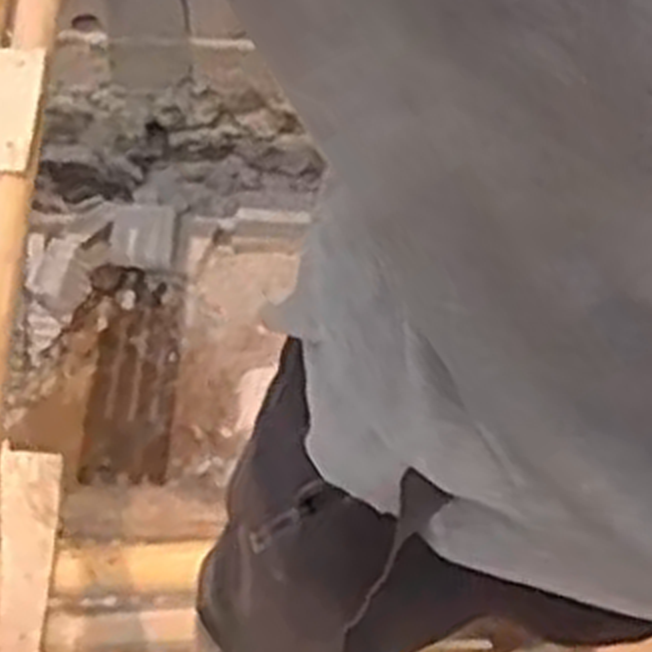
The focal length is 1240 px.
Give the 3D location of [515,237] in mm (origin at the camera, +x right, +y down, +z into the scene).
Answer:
(47, -22, 309)

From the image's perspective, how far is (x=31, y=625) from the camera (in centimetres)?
132.3

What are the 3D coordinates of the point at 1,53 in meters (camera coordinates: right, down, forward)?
(-0.427, -0.359, 1.623)

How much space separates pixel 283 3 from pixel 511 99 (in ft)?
0.201

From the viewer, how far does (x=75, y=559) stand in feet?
4.380

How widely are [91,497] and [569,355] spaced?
107.6cm

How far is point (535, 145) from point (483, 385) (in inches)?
5.50

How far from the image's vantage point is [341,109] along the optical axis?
311 mm

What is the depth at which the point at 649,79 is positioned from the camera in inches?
8.94

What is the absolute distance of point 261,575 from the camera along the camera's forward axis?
2.134ft

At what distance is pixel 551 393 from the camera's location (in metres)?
0.371

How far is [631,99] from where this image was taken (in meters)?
0.234

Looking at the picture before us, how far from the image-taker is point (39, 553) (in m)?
1.348

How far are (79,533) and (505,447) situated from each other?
0.994 metres

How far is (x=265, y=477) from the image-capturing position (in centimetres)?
60.8

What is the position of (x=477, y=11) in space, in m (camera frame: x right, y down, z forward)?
(0.029, -0.061, 0.239)
